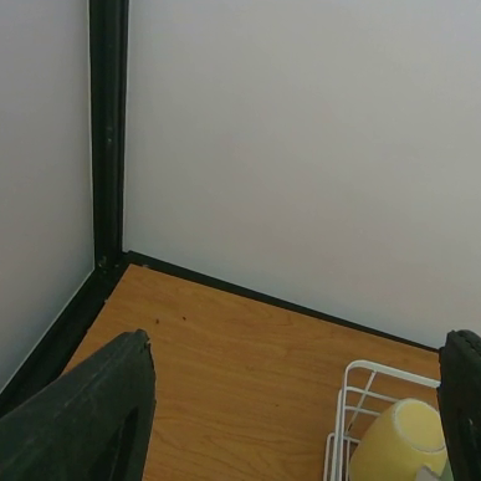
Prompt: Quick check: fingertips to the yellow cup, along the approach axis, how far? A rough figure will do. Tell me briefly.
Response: Estimated 230 millimeters.

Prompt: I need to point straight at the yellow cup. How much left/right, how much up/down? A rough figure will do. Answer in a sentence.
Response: It needs 102 millimeters right and 326 millimeters down.

